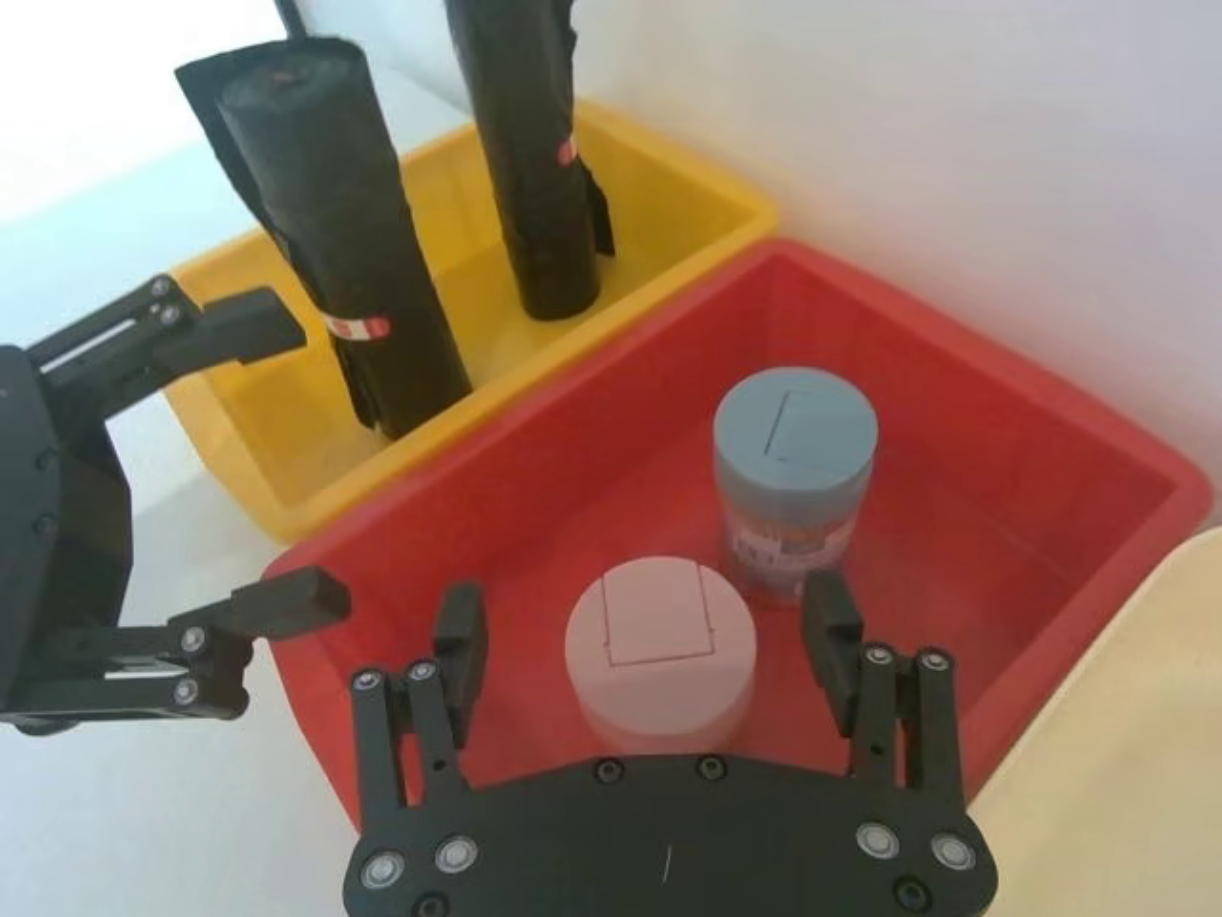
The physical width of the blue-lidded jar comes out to 43 millimetres.
